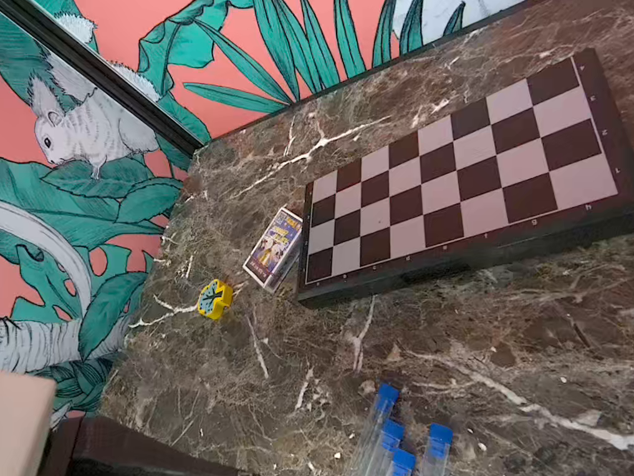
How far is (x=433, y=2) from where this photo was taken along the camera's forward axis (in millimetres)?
514

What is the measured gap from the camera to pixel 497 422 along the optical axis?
302mm

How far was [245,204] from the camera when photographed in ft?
2.04

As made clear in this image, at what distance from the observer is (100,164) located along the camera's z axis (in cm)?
72.2

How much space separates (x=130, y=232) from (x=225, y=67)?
33.2 cm

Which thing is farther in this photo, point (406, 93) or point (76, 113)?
point (76, 113)

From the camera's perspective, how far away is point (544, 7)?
1.439ft

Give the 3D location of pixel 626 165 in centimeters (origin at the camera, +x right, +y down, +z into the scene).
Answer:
(19.9, -4.4, 30.2)

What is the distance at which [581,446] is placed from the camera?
0.888 ft

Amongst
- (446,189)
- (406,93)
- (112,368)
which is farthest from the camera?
(112,368)

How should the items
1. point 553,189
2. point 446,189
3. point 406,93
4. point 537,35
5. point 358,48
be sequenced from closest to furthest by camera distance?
point 553,189
point 446,189
point 537,35
point 406,93
point 358,48

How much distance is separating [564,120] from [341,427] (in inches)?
11.37

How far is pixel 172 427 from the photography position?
502mm

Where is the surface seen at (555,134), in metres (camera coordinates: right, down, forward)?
(0.176, -0.071, 0.341)

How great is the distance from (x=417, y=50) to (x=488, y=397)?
16.08 inches

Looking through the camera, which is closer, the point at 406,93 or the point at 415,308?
the point at 415,308

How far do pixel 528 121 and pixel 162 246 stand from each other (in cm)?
59.6

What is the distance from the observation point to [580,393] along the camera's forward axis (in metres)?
0.28

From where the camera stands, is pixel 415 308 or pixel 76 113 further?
pixel 76 113

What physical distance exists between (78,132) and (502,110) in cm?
66.1

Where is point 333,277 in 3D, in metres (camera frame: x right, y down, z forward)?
(0.014, 0.036, 0.412)

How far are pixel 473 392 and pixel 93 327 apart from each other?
626 mm

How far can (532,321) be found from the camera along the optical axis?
0.32 m
